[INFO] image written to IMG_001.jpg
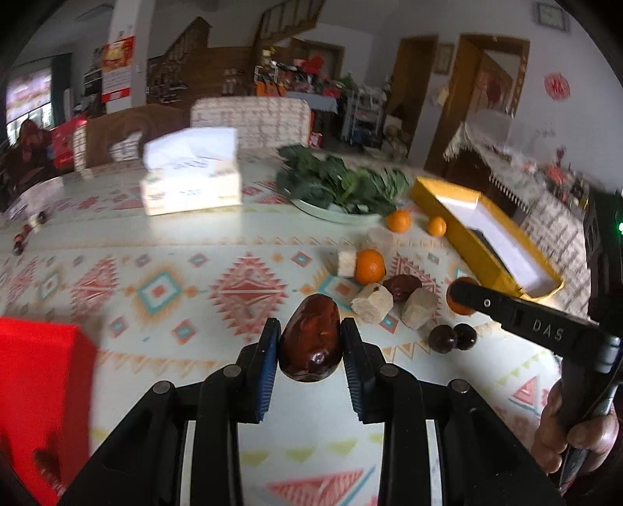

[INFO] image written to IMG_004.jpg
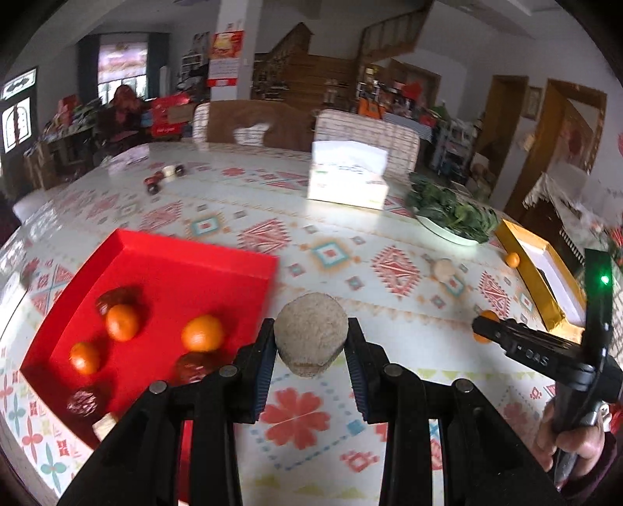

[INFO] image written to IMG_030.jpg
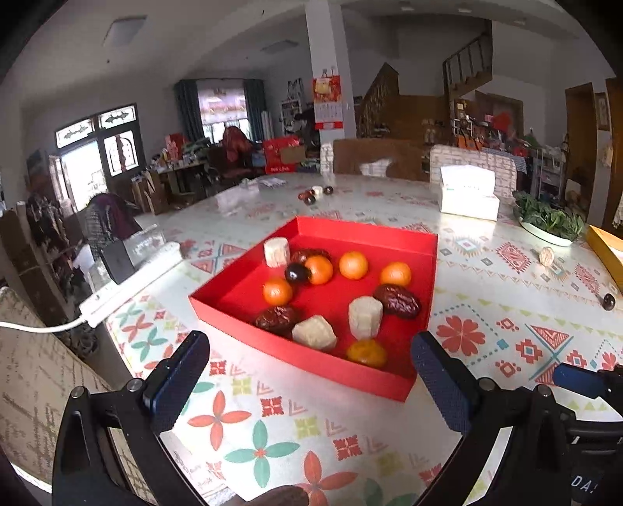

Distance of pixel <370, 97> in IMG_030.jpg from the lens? Somewhere near 304.1 centimetres.
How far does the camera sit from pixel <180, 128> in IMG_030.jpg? The camera is 429.6 centimetres from pixel <180, 128> in IMG_030.jpg.
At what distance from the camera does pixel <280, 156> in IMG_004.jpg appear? About 58.8 centimetres from the camera.
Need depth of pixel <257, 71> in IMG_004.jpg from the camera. Somewhere near 251.6 centimetres.
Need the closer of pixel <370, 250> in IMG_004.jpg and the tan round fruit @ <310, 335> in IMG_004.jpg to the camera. The tan round fruit @ <310, 335> in IMG_004.jpg is nearer.
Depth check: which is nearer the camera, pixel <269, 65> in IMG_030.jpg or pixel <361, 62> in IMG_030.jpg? That's pixel <361, 62> in IMG_030.jpg.
